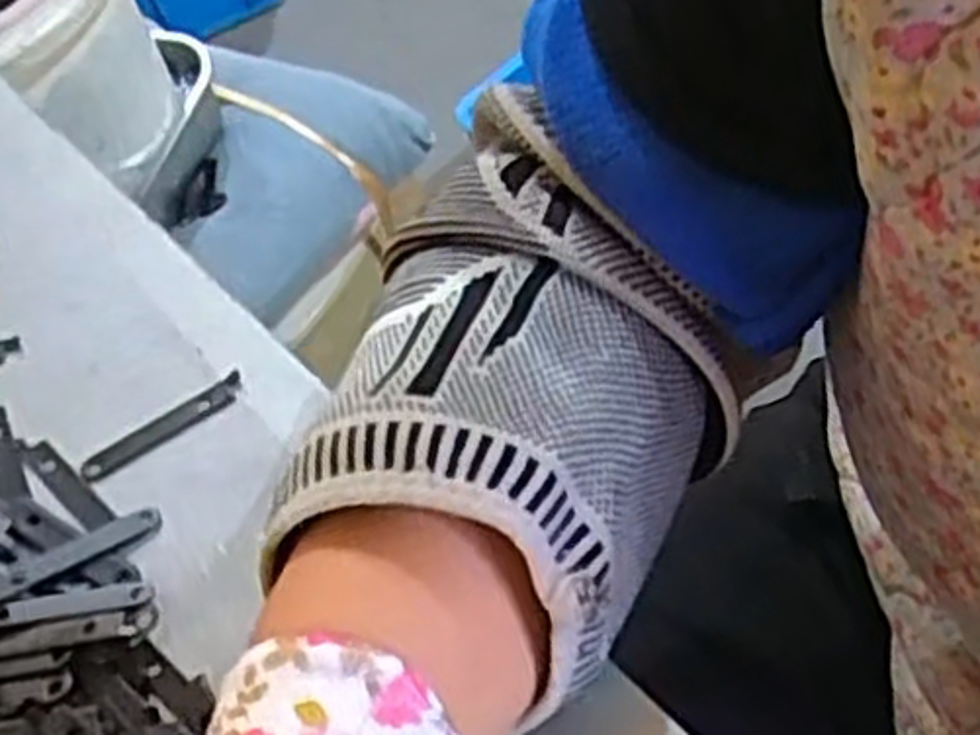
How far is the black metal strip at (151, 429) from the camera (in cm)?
38.8
